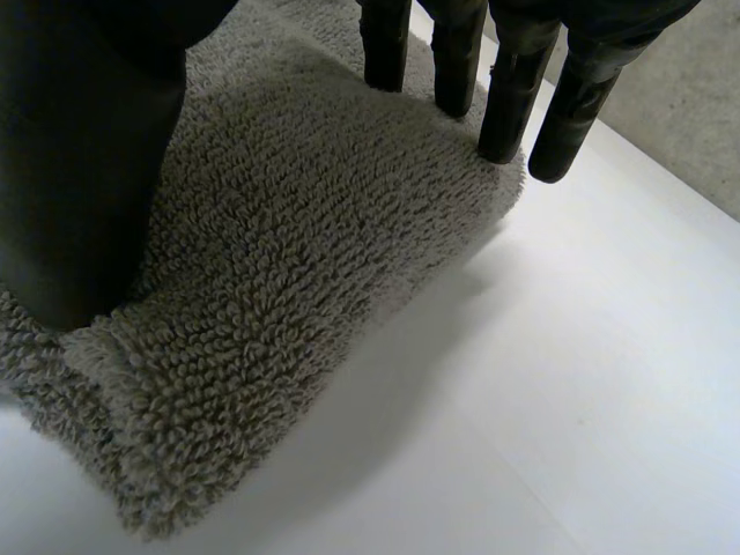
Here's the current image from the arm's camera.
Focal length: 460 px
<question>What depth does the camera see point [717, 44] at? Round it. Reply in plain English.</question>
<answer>From the viewpoint of this photo, point [717, 44] is 49 centimetres away.</answer>
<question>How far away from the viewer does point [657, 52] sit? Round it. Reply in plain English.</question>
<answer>The depth of point [657, 52] is 53 centimetres.</answer>
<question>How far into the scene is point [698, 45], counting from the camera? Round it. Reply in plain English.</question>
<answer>The z-distance from the camera to point [698, 45] is 50 centimetres.</answer>
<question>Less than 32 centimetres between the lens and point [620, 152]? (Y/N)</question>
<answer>N</answer>
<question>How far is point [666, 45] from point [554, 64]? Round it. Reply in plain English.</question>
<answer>Point [554, 64] lies at a distance from point [666, 45] of about 13 centimetres.</answer>
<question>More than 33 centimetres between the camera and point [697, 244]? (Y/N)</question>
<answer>Y</answer>
